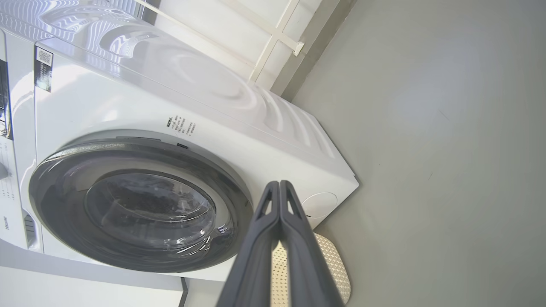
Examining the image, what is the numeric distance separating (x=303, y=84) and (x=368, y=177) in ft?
2.210

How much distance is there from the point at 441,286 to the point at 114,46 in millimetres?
701

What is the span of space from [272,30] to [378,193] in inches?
34.52

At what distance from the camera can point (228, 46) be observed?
39.74 inches

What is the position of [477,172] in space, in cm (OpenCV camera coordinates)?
(33.6, 2.8, 33.6)

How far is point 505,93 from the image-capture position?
0.334 metres

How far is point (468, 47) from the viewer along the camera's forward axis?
41.4 cm

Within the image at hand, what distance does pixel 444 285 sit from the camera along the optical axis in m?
0.323

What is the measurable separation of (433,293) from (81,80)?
64.5 centimetres

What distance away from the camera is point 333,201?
1.763 feet

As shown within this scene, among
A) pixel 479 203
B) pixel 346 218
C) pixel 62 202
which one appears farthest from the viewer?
pixel 346 218

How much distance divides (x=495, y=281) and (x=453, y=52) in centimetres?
44.3

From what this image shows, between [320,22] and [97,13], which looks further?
[320,22]

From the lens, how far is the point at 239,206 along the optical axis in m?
0.433

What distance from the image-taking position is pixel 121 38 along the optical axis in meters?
0.405

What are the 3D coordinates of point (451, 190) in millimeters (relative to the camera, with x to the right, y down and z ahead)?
(312, 63, 363)

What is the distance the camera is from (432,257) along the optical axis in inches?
13.88

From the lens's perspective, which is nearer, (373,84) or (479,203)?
(479,203)

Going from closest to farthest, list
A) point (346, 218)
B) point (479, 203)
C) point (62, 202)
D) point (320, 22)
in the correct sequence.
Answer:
point (479, 203)
point (62, 202)
point (346, 218)
point (320, 22)

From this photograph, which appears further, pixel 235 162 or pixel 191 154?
pixel 235 162

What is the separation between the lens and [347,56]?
81.7 centimetres

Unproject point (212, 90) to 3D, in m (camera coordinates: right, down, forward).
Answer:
(-0.138, -0.143, 0.458)

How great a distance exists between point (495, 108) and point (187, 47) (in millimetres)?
705
